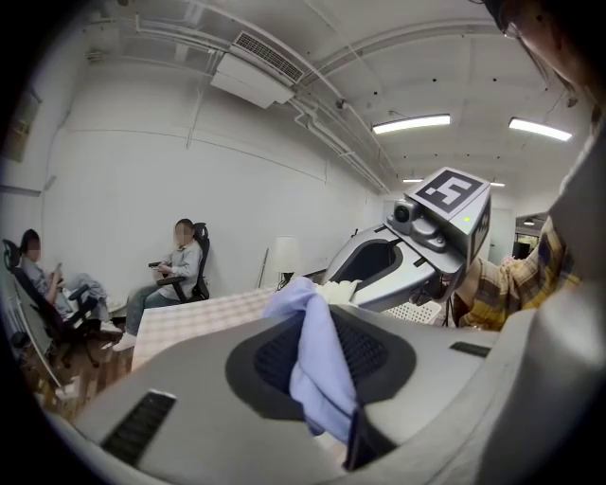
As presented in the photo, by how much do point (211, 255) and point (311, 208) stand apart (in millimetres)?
1619

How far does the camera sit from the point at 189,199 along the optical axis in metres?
1.110

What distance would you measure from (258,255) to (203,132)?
154.3 cm

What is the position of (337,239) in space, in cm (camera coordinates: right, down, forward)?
(55.4, 1.7, 309.8)

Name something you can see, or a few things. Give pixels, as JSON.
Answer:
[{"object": "blue garment", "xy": [317, 368]}]

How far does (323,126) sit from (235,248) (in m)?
1.980

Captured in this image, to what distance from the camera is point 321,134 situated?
6.099 ft

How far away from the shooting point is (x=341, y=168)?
2.870 metres

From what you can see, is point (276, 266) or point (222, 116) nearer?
point (276, 266)

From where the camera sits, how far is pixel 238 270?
5.220ft

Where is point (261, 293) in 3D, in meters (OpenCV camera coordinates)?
(-0.280, 0.305, 0.743)

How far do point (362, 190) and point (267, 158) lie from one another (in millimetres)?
2821

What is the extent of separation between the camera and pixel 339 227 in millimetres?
3089

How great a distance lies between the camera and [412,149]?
2691 mm

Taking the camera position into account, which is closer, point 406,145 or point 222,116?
point 222,116

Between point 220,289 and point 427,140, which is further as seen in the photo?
point 427,140

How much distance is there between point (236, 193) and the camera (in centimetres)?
145.5

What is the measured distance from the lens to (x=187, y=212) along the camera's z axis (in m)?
1.117
